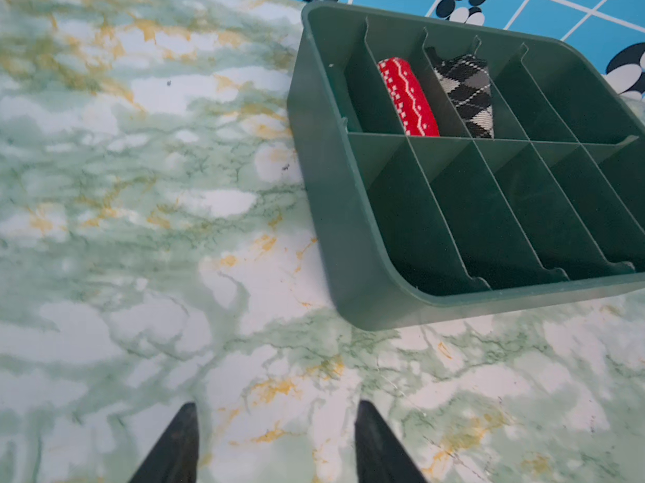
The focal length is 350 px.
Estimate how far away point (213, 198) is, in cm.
26.8
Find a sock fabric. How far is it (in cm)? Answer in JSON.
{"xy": [464, 76], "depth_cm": 31.3}
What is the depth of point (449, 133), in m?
0.290
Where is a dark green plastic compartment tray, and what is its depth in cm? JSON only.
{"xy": [558, 211], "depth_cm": 26.2}
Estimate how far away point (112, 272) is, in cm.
22.3
